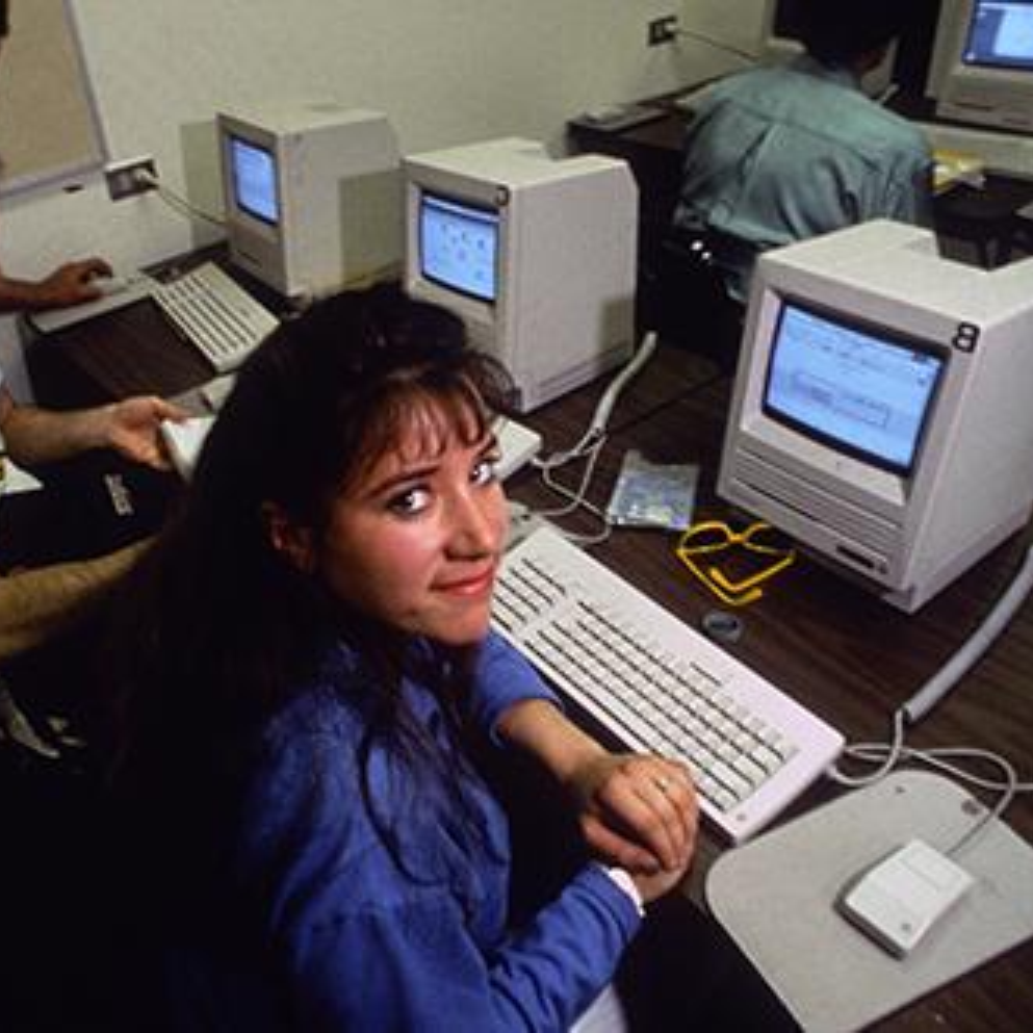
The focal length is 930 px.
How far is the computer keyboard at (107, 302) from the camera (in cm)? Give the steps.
Opposite edges: (31, 327), (151, 277)
True size ≈ 30.5 cm
Size in pixels = √((151 - 31)² + (327 - 277)²) = 130 px
Distance = focal length × true size / size in pixels = 930 × 30.5 / 130 = 218.2 cm
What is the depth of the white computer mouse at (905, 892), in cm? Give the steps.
Opposite edges: (944, 853), (865, 935)
True size ≈ 9.8 cm
Size in pixels = √((944 - 865)² + (935 - 853)²) = 114 px
Distance = focal length × true size / size in pixels = 930 × 9.8 / 114 = 79.9 cm
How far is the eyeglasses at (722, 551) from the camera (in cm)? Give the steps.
Opposite edges: (688, 527), (762, 597)
True size ≈ 13.9 cm
Size in pixels = √((762 - 688)² + (597 - 527)²) = 102 px
Distance = focal length × true size / size in pixels = 930 × 13.9 / 102 = 126.7 cm
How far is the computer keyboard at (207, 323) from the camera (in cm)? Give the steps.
Opposite edges: (160, 283), (238, 366)
True size ≈ 24.8 cm
Size in pixels = √((238 - 160)² + (366 - 283)²) = 114 px
Distance = focal length × true size / size in pixels = 930 × 24.8 / 114 = 202.3 cm
